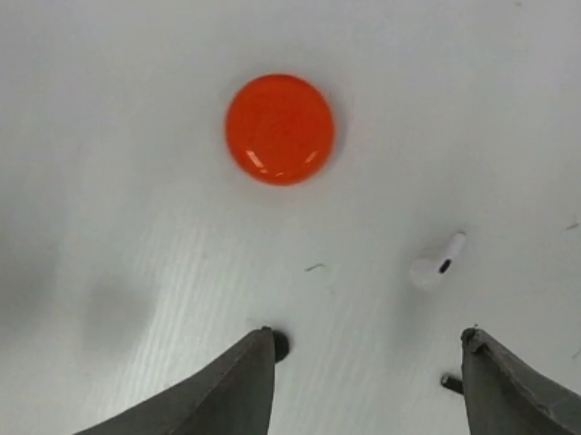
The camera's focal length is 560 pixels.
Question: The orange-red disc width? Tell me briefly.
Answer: My estimate is 1.9 in.

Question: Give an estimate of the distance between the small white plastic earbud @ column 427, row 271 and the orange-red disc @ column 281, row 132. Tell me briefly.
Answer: roughly 3.6 in

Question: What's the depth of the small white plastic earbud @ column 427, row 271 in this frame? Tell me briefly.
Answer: Around 10.4 in.

